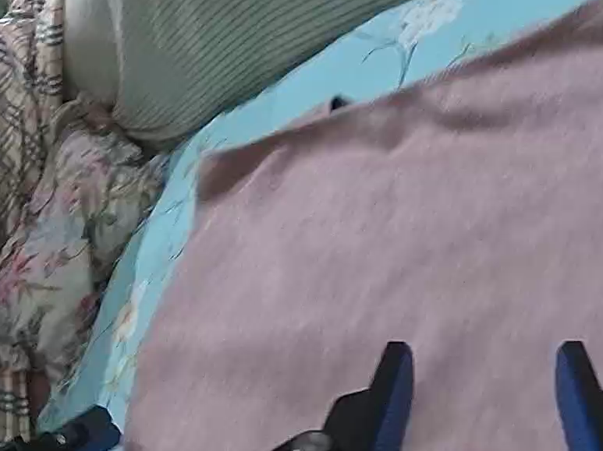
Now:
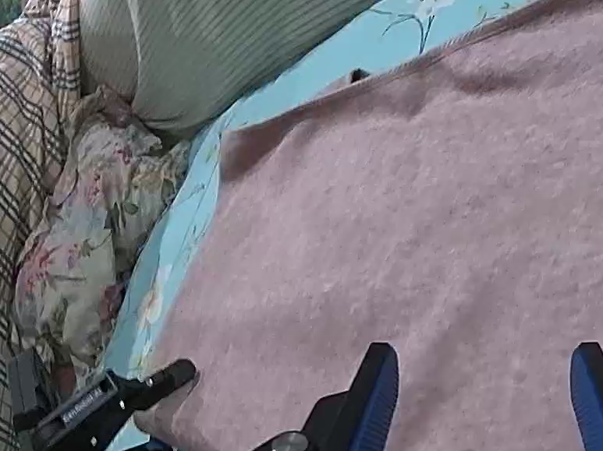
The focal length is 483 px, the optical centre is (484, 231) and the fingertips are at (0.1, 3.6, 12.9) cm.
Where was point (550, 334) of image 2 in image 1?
[523, 393]
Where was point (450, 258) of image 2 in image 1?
[425, 306]
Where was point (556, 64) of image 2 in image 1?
[537, 106]
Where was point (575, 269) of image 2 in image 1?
[548, 328]
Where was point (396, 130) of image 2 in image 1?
[373, 164]
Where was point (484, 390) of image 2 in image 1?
[457, 446]
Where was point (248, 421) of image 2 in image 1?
out of view
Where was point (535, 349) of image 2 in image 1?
[508, 408]
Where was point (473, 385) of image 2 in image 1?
[447, 441]
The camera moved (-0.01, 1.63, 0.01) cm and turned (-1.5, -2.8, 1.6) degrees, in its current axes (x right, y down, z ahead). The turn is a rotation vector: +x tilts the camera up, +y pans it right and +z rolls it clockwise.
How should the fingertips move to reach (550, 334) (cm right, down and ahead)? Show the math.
In image 1: (523, 393)
Lens distortion: too large to triangulate
Depth by eye ≈ 17.2 cm
Right of the camera = (x − centre x) × depth ÷ focal length = (550 − 484) × 17.2 ÷ 483 = 2.4 cm
Down from the camera = (y − centre y) × depth ÷ focal length = (334 − 231) × 17.2 ÷ 483 = 3.7 cm
From the fingertips = (right, down, depth) − fingertips = (2.4, 3.7, 17.2) − (0.1, 3.6, 12.9) = (2.3, 0.1, 4.3) cm
Is that point where the fingertips would close? no
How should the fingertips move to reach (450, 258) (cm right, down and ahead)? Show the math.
In image 1: (425, 306)
Lens distortion: small
Corrected for the turn = (425, 306) rotated by (1.5, 2.8, -1.6) degrees = (451, 294)
Parallax in y = 294 − 258 = 36 px
Pixels from centre = 294 − 231 = 63 px
Depth = (focal length × move down − pixels from centre × move ahead) ÷ parallax = (483 × 1.63 − 63 × 0.01) ÷ 36 = (787.29 − 0.63) ÷ 36 = 786.66 ÷ 36 = 21.9 cm
Right of the camera = (x − centre x) × depth ÷ focal length = (450 − 484) × 21.9 ÷ 483 = -1.5 cm
Down from the camera = (y − centre y) × depth ÷ focal length = (258 − 231) × 21.9 ÷ 483 = 1.2 cm
From the fingertips = (right, down, depth) − fingertips = (-1.5, 1.2, 21.9) − (0.1, 3.6, 12.9) = (-1.6, -2.4, 9.0) cm
Is that point where the fingertips would close? no
